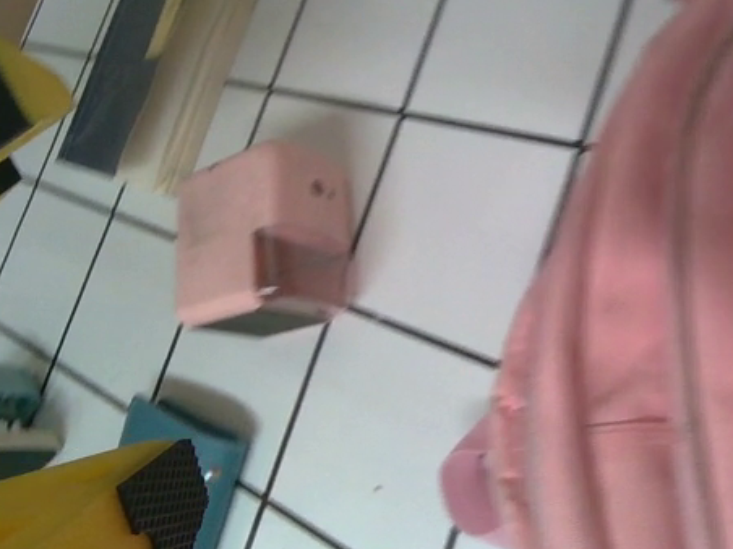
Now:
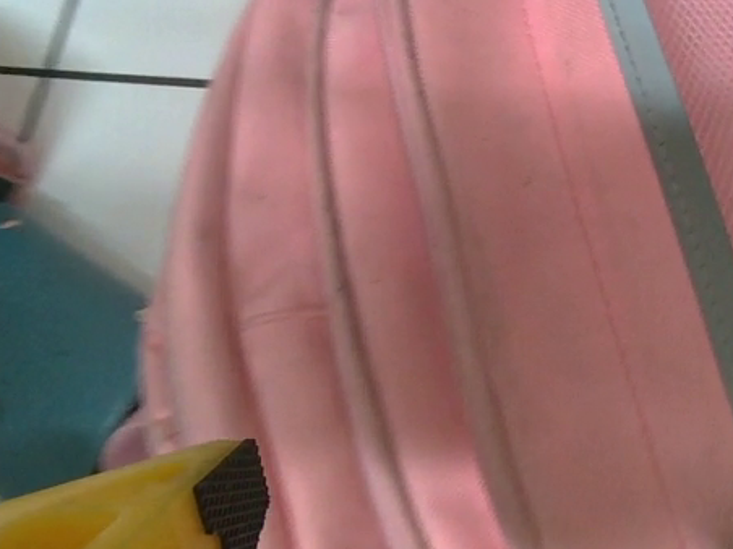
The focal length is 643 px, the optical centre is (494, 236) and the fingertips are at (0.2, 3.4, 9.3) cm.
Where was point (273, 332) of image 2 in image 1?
[618, 442]
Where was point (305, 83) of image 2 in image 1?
[665, 205]
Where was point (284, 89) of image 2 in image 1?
[642, 204]
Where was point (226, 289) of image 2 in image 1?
[580, 398]
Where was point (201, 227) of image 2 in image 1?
[564, 339]
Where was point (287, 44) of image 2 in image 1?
[647, 157]
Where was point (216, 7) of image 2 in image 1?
[548, 64]
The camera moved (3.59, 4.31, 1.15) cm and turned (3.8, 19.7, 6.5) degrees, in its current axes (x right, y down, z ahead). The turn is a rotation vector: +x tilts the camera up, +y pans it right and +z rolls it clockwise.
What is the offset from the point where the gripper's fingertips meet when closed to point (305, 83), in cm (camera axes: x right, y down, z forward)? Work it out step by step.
Match in image 1: (665, 205)
Lens distortion: small
With the camera's turn undone = (665, 205) rotated by (-3.8, -19.7, -6.5) degrees = (438, 242)
Disparity in y = 242 − 83 = 159 px
Pixels from centre = 242 − 236 = 6 px
Depth = (focal length × move down − pixels from centre × move ahead) / disparity = (643 × 4.31 − 6 × 1.15) / 159 = (2771.33 − 6.9) / 159 = 2764.43 / 159 = 17.4 cm
Right of the camera = (x − centre x) × depth / focal length = (305 − 494) × 17.4 / 643 = -5.1 cm
Down from the camera = (y − centre y) × depth / focal length = (83 − 236) × 17.4 / 643 = -4.1 cm
Offset = (right, down, depth) − fingertips = (-5.1, -4.1, 17.4) − (0.2, 3.4, 9.3) = (-5.3, -7.5, 8.1) cm
If I closed now, would that point be between the fingertips? no
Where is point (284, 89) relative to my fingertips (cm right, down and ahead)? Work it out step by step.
Match in image 1: (642, 204)
Lens distortion: small
With the camera's turn undone = (642, 204) rotated by (-3.8, -19.7, -6.5) degrees = (416, 243)
Disparity in y = 243 − 89 = 154 px
Pixels from centre = 243 − 236 = 7 px
Depth = (focal length × move down − pixels from centre × move ahead) / disparity = (643 × 4.31 − 7 × 1.15) / 154 = (2771.33 − 8.05) / 154 = 2763.28 / 154 = 17.9 cm
Right of the camera = (x − centre x) × depth / focal length = (284 − 494) × 17.9 / 643 = -5.8 cm
Down from the camera = (y − centre y) × depth / focal length = (89 − 236) × 17.9 / 643 = -4.1 cm
Offset = (right, down, depth) − fingertips = (-5.8, -4.1, 17.9) − (0.2, 3.4, 9.3) = (-6.0, -7.5, 8.6) cm
If I closed now, would that point be between the fingertips? no
